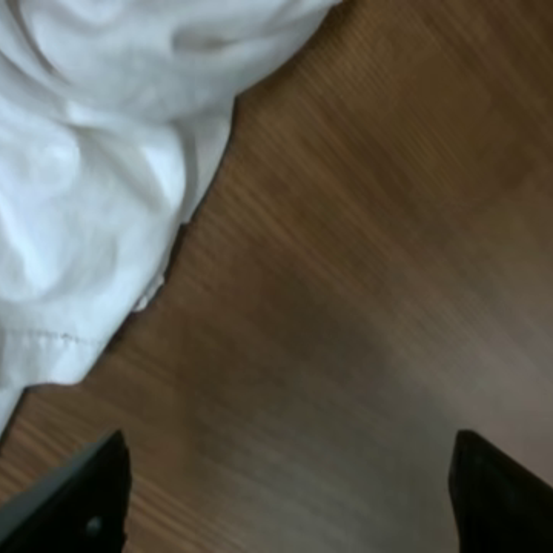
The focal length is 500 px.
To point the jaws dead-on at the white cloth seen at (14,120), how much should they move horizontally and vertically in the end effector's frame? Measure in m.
Left: 0.076 metres; up: 0.051 metres.
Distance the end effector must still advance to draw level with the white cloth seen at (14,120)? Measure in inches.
2.7 inches.
